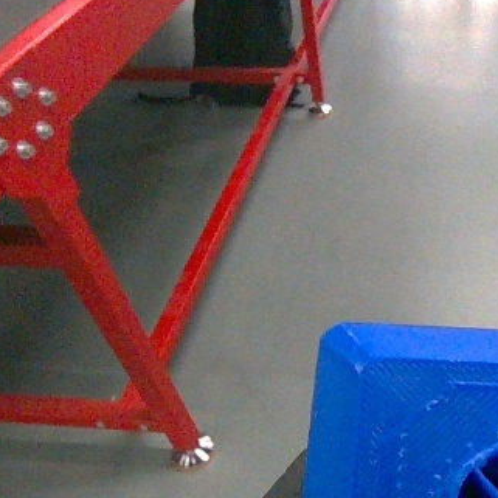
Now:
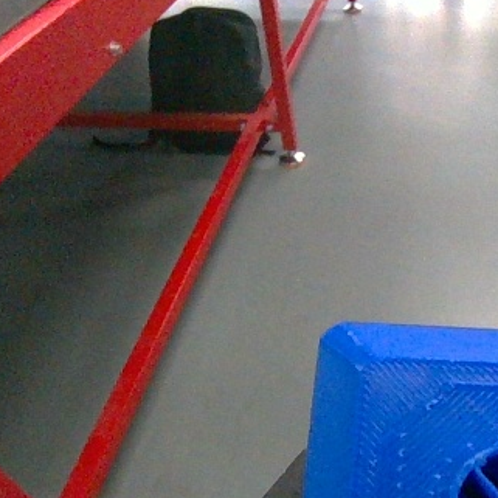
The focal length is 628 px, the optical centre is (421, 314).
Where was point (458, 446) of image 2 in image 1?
moved
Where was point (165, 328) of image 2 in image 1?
[218, 237]
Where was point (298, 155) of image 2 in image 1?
[325, 107]
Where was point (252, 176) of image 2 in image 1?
[284, 125]
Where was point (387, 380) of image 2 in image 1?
moved
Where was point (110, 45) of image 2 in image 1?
out of view
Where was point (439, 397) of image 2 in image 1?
moved
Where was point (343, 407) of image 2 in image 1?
on the gripper
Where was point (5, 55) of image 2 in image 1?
out of view
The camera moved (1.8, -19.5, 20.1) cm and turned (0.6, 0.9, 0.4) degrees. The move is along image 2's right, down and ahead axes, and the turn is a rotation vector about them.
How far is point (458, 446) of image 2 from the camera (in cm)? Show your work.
In image 1: it moved, so can't triangulate
Depth by eye ~ 6.7 cm
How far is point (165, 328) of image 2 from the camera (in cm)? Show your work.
In image 1: (218, 237)
Lens distortion: small
Without the rotation = (218, 237) rotated by (-0.6, -0.9, -0.4) degrees = (207, 245)
Shift in y = 245 - 328 = -83 px
Pixels from centre = 245 - 314 = -69 px
Depth = (focal length * move down - pixels from centre * move ahead) / shift = (628 * (-19.5) - (-69) * 20.1) / (-83) = (-12246 - (-1386.9)) / (-83) = -10859.1 / (-83) = 130.8 cm
